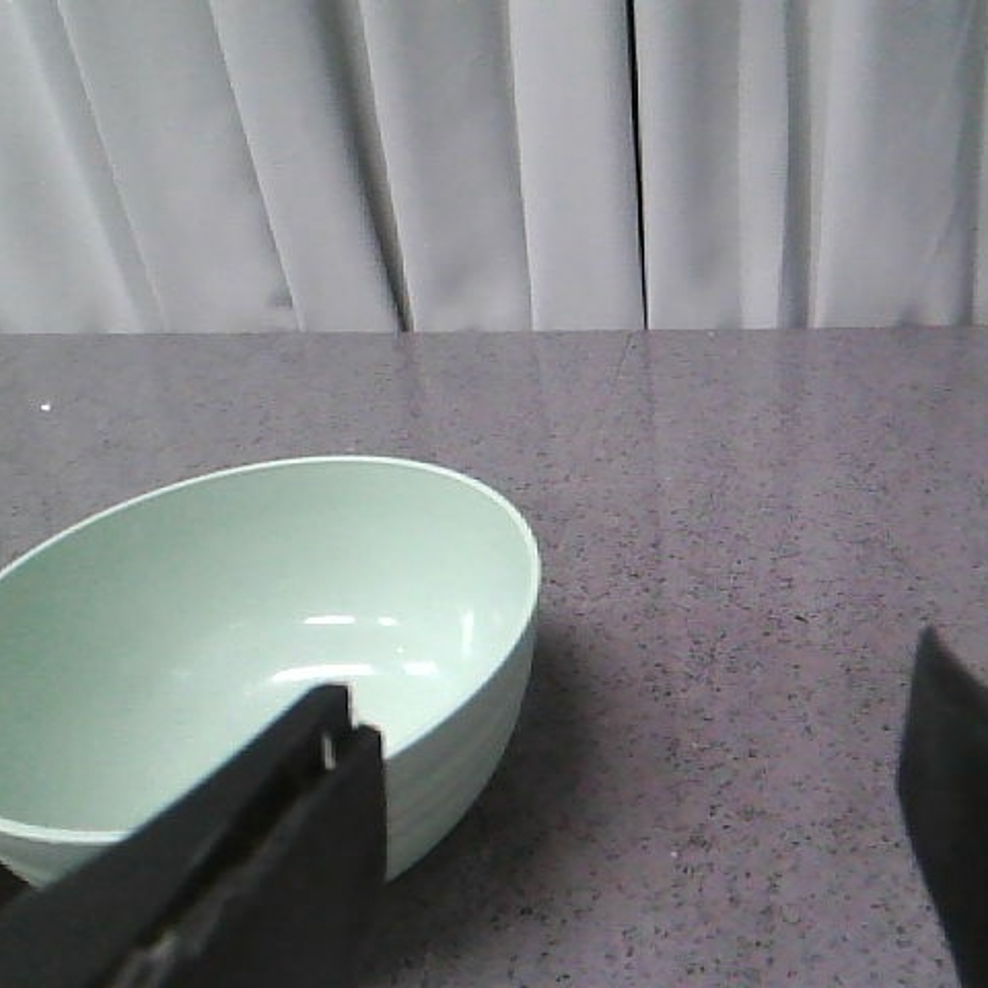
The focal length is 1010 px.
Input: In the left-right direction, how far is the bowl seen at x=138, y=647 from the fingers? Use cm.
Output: left by 19.4
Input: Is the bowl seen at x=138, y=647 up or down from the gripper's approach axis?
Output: down
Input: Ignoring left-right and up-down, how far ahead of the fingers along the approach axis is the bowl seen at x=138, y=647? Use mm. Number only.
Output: 256
